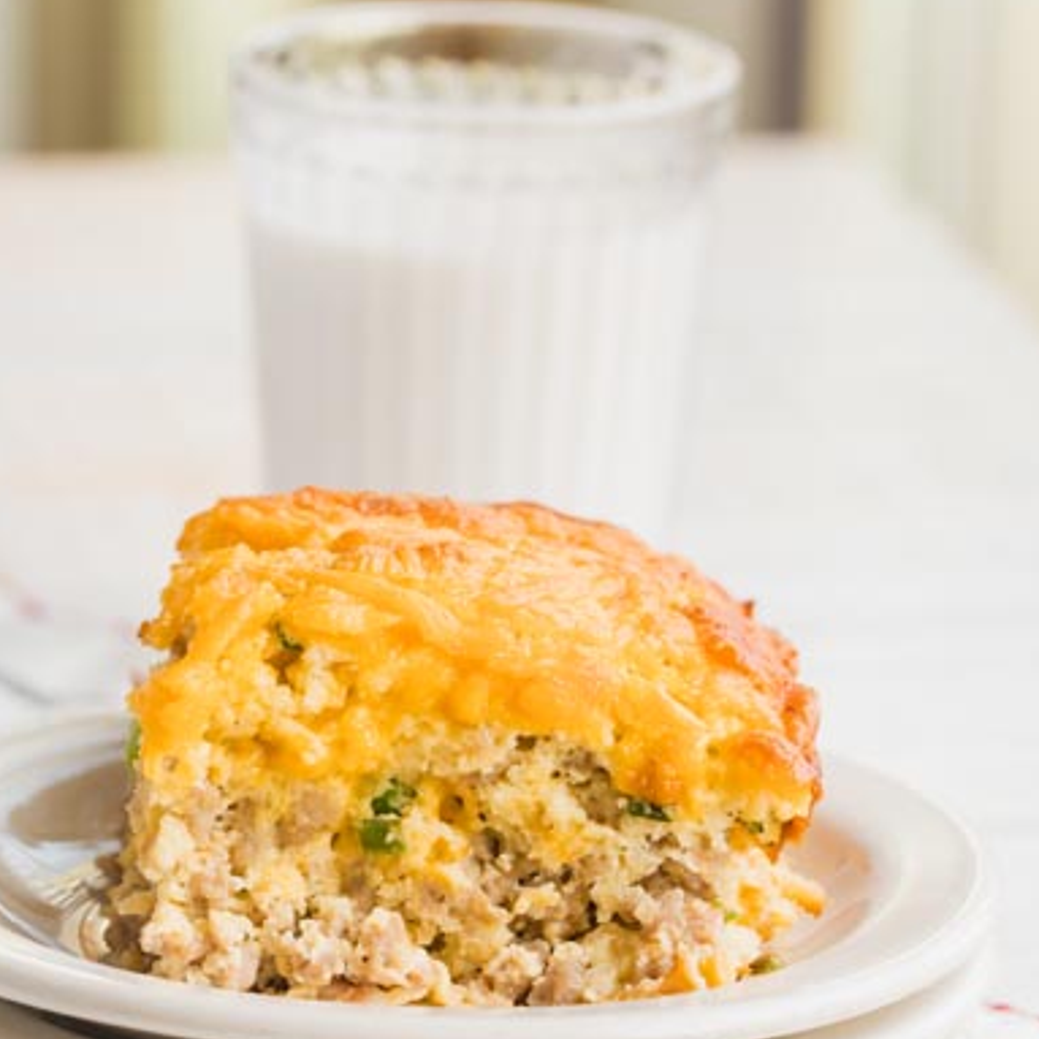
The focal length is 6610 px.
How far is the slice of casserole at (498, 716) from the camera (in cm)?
84.6
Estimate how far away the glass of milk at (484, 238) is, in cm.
109.0
